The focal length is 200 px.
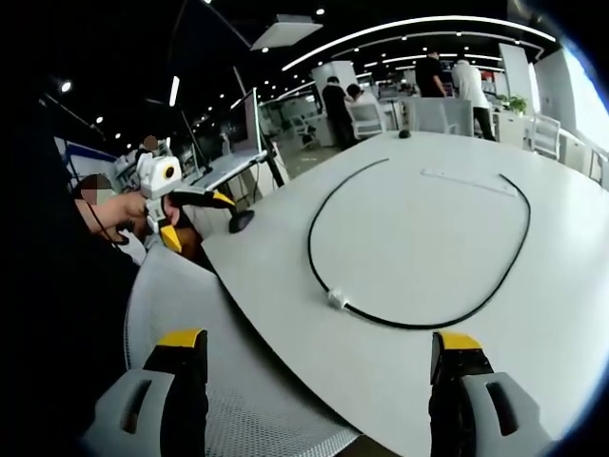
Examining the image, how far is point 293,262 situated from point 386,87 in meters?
3.834

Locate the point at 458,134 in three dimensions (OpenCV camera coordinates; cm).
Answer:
(82.2, -57.7, 81.5)

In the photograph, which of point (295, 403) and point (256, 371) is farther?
point (256, 371)

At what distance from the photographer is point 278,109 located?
14.904 feet

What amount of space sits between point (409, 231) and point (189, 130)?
5.246 ft

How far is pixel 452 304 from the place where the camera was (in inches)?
8.27

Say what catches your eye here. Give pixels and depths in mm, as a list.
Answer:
- gland (336, 300): 271 mm

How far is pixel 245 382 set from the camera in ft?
0.611

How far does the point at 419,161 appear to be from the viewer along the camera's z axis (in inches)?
23.25

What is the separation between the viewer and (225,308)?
340 mm

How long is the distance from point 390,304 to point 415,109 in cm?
123.9

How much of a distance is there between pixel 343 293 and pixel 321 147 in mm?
4448

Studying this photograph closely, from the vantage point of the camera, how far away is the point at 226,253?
0.481 m

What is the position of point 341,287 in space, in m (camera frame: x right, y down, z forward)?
(0.043, 0.077, 0.300)

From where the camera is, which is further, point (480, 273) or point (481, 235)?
point (481, 235)

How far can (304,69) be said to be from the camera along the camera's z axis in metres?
4.135

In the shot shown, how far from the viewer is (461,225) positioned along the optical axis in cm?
31.1

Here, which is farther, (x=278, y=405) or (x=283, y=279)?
(x=283, y=279)
